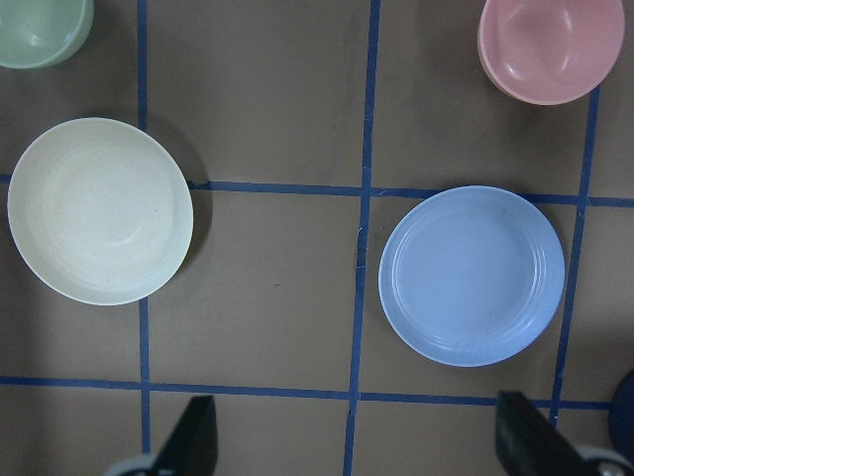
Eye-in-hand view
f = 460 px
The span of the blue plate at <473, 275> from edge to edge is 201 mm.
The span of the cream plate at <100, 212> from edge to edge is 200 mm.
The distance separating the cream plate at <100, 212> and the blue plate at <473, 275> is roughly 422 mm.
